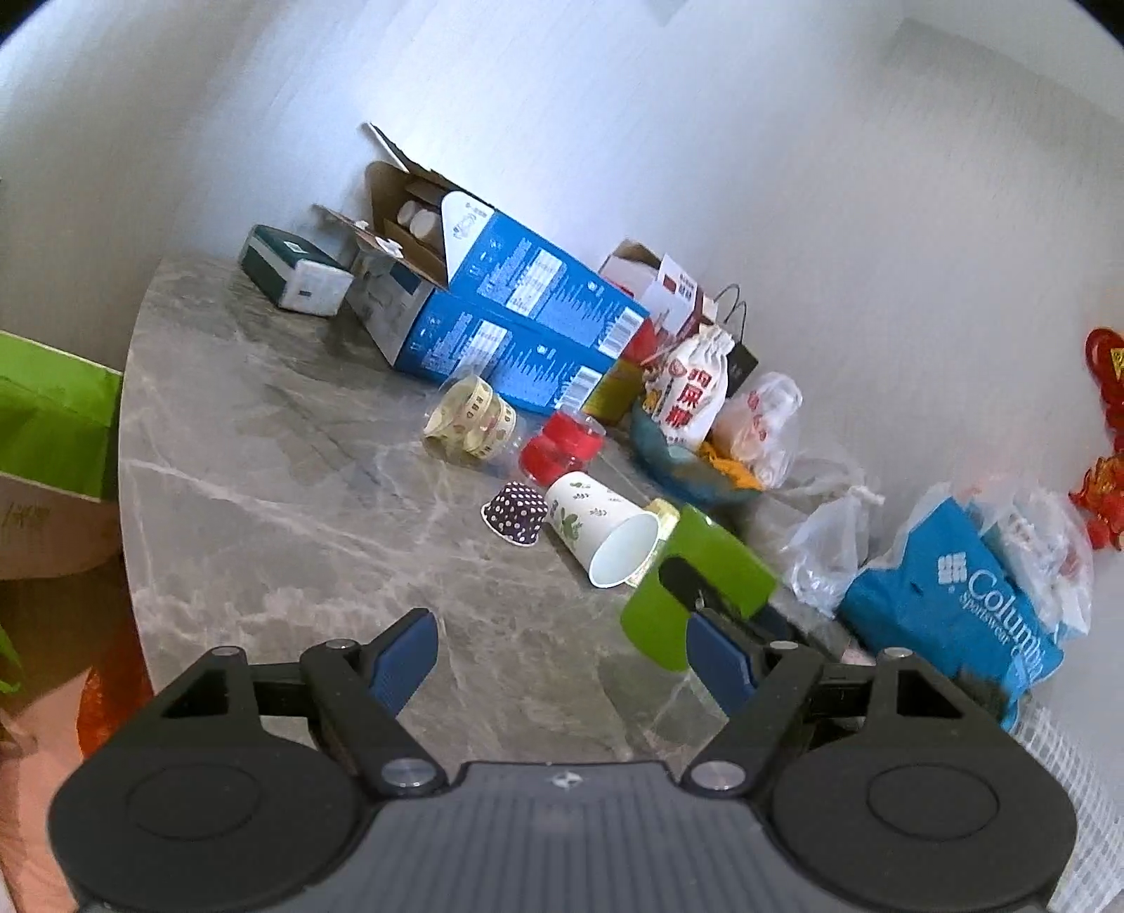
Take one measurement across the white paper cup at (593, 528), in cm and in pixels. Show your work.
Actual size: about 5.9 cm
Edges: (568, 547), (630, 502)
Size in the image = sqrt((630 - 568)^2 + (547 - 502)^2) = 77 px
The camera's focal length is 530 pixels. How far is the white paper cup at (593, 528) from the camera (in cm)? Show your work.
Depth = focal length * actual size / size in the image = 530 * 5.9 / 77 = 40.6 cm
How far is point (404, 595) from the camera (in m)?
0.28
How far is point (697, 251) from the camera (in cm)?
107.1
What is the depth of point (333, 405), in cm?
40.1
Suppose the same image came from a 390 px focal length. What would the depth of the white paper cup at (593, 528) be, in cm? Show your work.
Depth = focal length * actual size / size in the image = 390 * 5.9 / 77 = 29.9 cm
